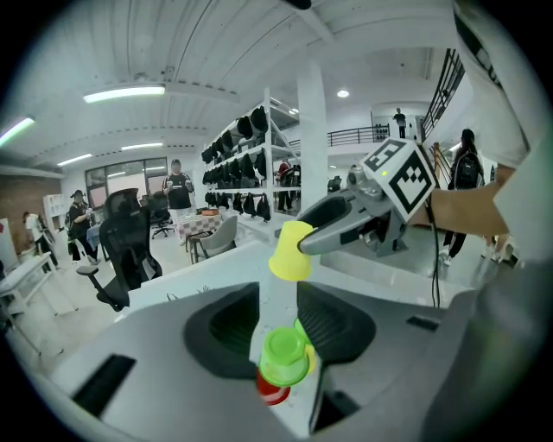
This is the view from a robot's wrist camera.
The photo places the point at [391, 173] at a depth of 10 centimeters.
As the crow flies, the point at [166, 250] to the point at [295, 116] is 316 centimeters.
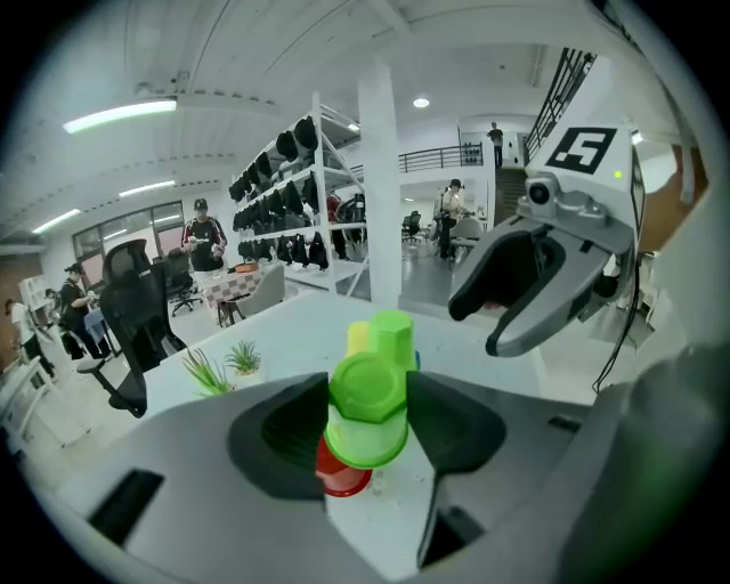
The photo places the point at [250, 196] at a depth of 190 centimeters.
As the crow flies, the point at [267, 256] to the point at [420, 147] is 663 centimeters.
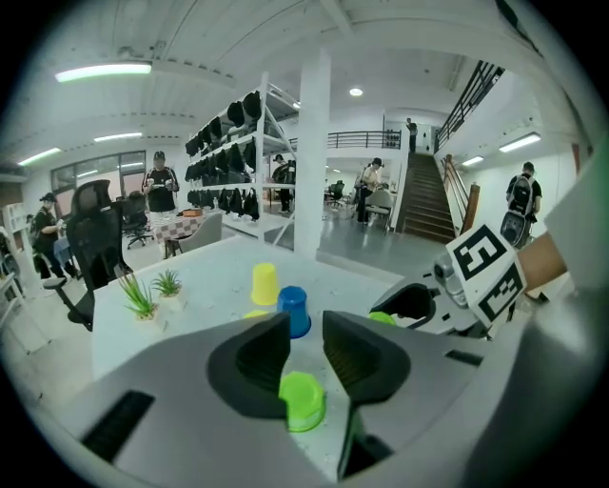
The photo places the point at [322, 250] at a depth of 178 centimeters.
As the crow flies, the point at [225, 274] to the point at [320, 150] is 138 centimeters.
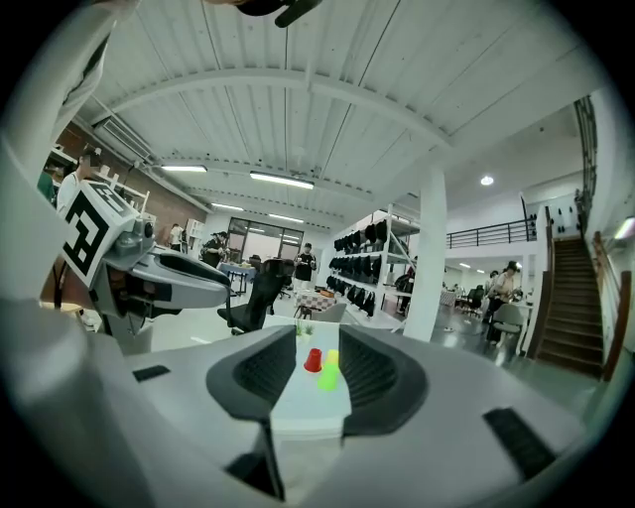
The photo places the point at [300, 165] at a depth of 213 centimeters.
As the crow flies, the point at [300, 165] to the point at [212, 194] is 381 centimeters.
